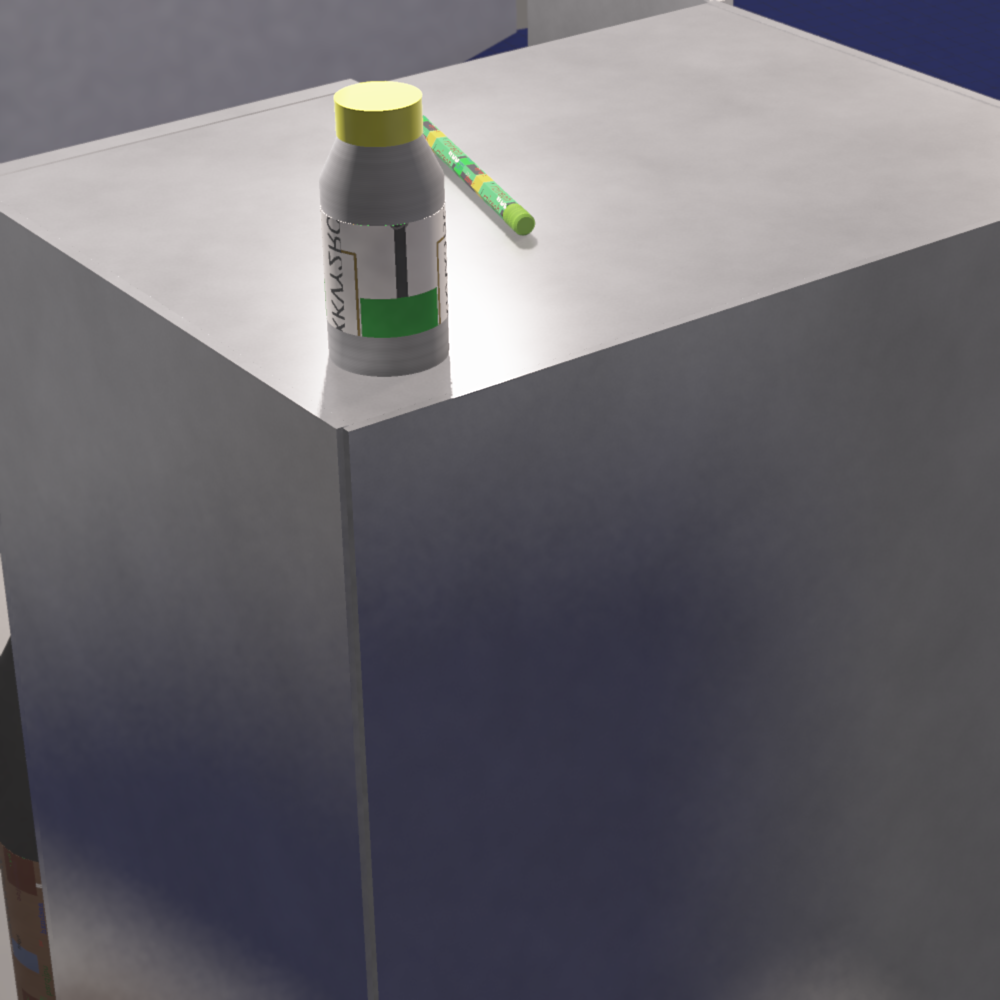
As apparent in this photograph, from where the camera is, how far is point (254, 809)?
3.366ft

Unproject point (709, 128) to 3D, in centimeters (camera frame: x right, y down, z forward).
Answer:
(9.1, -16.2, 113.4)

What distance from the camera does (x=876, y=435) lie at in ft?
3.40

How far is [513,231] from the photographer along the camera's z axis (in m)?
1.03

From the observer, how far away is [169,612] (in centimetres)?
103.9

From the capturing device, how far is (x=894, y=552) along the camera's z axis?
107.1 centimetres

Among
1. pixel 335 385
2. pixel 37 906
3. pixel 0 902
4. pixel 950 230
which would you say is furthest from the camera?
pixel 0 902

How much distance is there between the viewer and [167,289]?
98.8 cm

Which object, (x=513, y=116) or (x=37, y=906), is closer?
(x=513, y=116)

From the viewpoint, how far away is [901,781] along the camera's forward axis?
1.13m

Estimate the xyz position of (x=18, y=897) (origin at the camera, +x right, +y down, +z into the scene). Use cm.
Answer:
(-26.1, 21.6, 141.2)

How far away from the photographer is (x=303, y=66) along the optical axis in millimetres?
5442

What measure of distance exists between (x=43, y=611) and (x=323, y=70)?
446.6 cm

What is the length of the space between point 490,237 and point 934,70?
505.5 cm

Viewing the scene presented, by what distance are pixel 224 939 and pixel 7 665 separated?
1.060ft

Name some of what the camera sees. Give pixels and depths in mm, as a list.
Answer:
- bottle (384, 235): 889 mm

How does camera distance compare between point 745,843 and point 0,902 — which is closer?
point 745,843

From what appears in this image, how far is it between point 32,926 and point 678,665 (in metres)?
0.54
